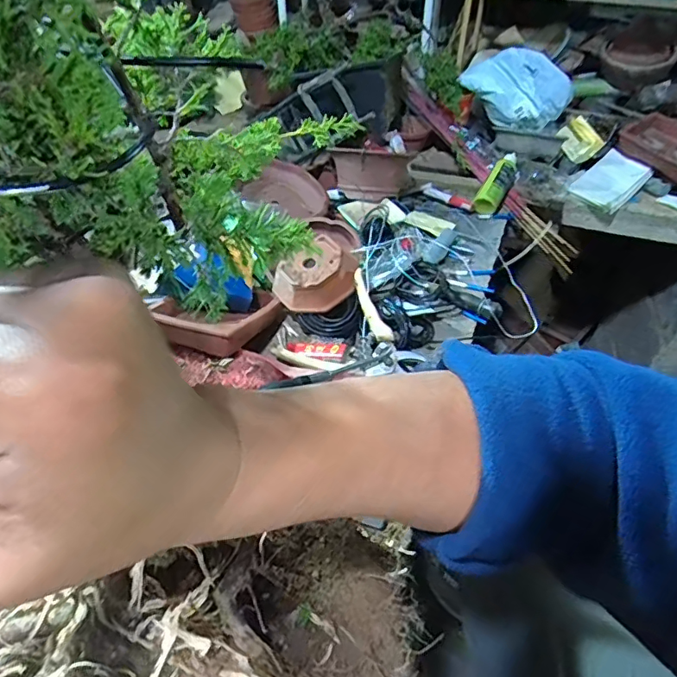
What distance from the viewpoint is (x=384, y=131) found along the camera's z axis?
89.3 cm

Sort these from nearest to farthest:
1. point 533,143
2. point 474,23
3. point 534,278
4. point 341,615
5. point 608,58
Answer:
point 341,615, point 533,143, point 608,58, point 474,23, point 534,278

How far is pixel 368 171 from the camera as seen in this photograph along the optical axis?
0.77 m

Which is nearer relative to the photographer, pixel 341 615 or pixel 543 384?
pixel 543 384

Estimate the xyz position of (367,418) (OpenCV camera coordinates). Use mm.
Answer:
(12, 32, 211)

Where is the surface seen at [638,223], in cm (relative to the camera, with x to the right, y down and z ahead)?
(49.6, -19.0, 86.1)

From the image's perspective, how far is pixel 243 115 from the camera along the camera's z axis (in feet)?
3.70

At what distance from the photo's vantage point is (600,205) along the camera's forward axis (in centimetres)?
85.7

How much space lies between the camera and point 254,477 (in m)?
0.18

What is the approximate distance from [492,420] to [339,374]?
12.79 inches

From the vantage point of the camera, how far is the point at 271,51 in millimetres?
898

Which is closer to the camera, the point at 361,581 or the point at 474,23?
the point at 361,581

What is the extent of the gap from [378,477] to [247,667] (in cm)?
11.1

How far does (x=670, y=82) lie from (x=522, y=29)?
0.55 m

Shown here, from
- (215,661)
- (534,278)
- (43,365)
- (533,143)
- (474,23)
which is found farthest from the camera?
(534,278)

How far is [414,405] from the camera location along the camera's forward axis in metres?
0.23

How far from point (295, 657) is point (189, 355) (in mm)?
371

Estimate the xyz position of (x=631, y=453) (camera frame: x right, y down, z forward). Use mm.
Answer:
(131, 52, 233)

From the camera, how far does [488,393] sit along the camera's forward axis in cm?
23.9

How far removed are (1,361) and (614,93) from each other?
3.818ft

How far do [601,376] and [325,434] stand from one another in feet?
0.50

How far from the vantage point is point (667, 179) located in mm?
860
